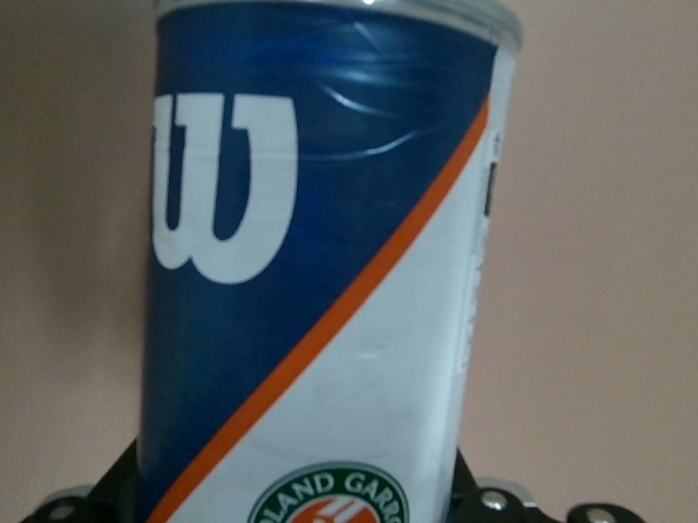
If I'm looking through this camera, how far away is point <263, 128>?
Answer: It's about 85mm away.
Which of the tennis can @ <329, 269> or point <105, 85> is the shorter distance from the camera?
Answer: Looks like the tennis can @ <329, 269>.
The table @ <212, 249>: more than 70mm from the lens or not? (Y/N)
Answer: I can't spot any table.
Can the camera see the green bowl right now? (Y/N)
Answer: N
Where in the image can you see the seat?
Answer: I can't find the seat in this picture.
